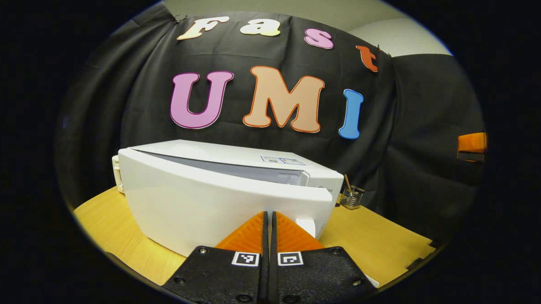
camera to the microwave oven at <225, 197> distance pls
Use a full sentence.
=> Relative to the camera, the microwave oven at <225, 197> sits at a depth of 0.131 meters.
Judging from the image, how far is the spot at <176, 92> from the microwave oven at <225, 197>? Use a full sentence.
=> The distance separating the spot at <176, 92> and the microwave oven at <225, 197> is roughly 0.608 meters.
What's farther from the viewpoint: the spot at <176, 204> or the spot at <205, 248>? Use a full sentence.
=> Comparing the spot at <205, 248> and the spot at <176, 204>, the more distant object is the spot at <176, 204>.
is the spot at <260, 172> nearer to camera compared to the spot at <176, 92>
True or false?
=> True
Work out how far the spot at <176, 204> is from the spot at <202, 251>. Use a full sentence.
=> The direct distance between the spot at <176, 204> and the spot at <202, 251> works out to 0.093 meters.
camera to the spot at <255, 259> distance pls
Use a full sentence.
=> In this image, the depth of the spot at <255, 259> is roughly 0.061 meters.
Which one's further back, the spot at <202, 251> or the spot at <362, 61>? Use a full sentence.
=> Seen from the camera, of the spot at <202, 251> and the spot at <362, 61> the further one is the spot at <362, 61>.
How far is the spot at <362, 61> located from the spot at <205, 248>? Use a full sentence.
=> The real-world distance between the spot at <362, 61> and the spot at <205, 248> is approximately 1.045 meters.
